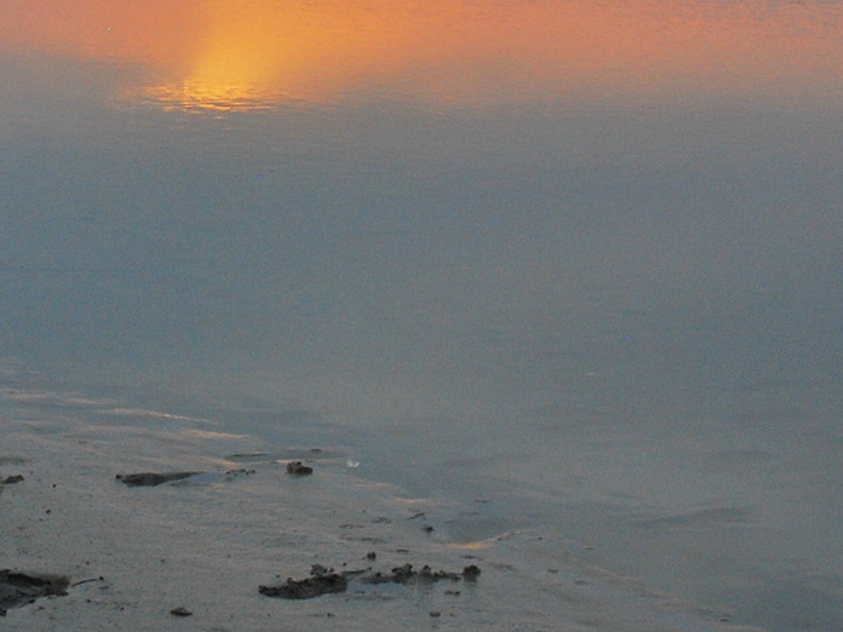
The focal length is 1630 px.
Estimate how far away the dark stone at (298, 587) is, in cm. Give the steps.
Edges: (258, 590), (344, 576)
True size ≈ 31.7 cm
Size in the image = √((344 − 258)² + (590 − 576)²) = 87 px
Distance from the camera = focal length × true size ÷ size in the image = 1630 × 31.7 ÷ 87 = 593.9 cm
